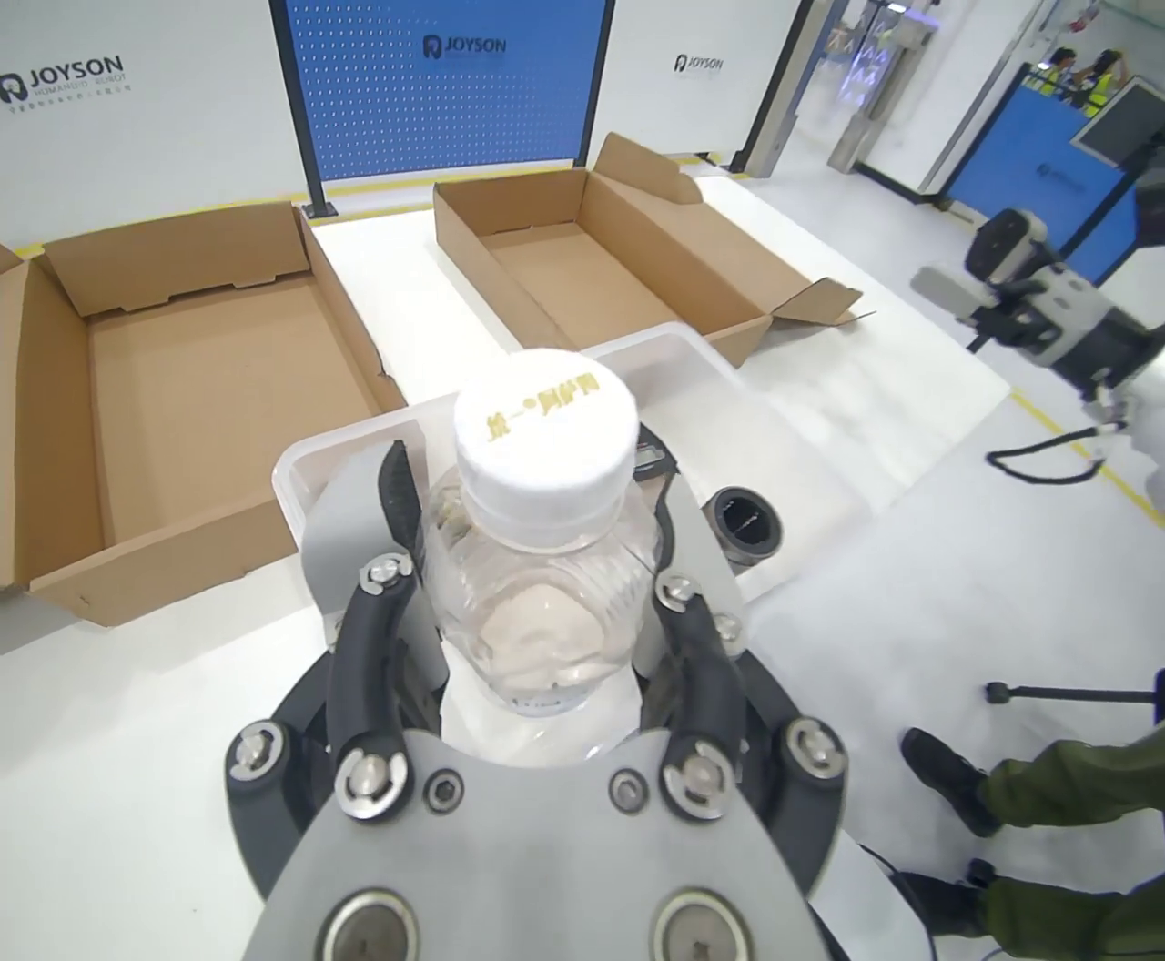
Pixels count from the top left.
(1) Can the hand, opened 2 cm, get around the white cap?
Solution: Nope
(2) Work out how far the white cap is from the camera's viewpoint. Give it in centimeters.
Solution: 8.1 cm
